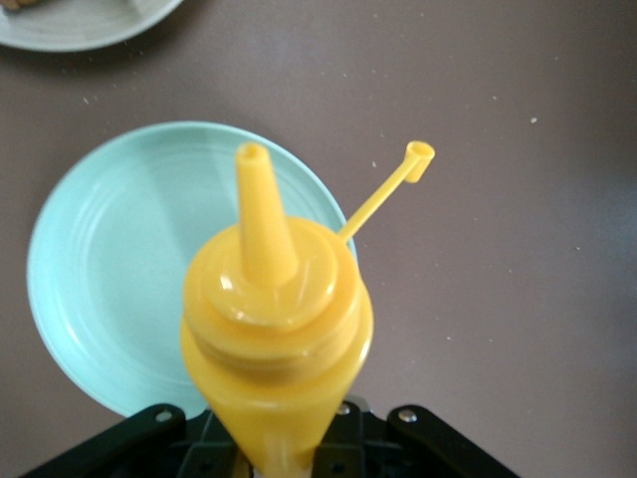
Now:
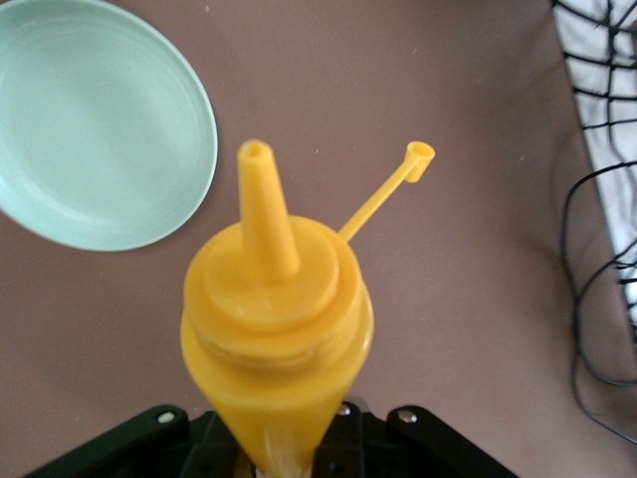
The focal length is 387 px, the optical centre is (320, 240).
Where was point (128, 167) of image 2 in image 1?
hidden
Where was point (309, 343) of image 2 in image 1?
moved
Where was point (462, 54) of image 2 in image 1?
[624, 260]
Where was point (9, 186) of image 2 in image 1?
[68, 320]
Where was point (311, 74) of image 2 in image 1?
[464, 252]
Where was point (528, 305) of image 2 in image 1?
out of view
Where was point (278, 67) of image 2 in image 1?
[430, 238]
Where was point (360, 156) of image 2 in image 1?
[493, 351]
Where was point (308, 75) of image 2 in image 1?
[460, 253]
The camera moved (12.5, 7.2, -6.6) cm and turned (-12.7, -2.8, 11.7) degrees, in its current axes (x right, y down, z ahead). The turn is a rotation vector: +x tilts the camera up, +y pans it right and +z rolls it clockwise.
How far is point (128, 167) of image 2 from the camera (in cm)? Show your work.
In image 1: hidden, so can't triangulate
Depth ≈ 34.4 cm
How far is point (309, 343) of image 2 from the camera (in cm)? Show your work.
In image 1: it moved, so can't triangulate
Depth ≈ 9.4 cm
